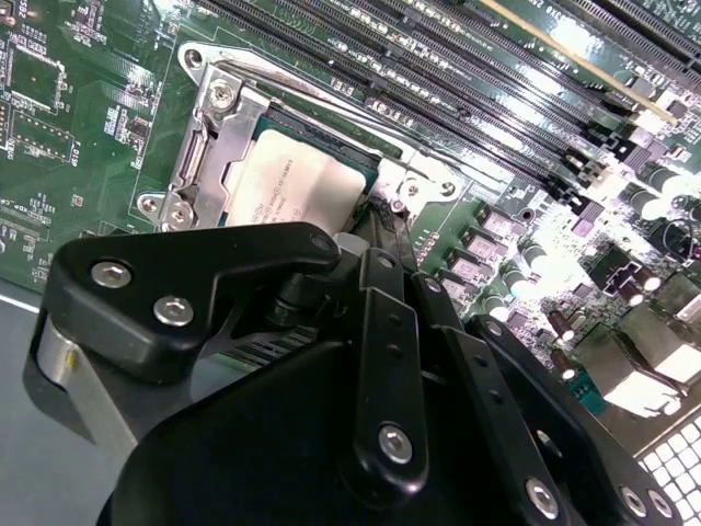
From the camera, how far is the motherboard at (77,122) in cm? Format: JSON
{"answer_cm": 14.8}
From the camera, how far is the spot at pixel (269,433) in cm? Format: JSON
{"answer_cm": 6.5}
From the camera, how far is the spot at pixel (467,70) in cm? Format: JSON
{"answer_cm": 13.5}
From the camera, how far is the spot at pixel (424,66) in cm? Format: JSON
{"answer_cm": 13.5}
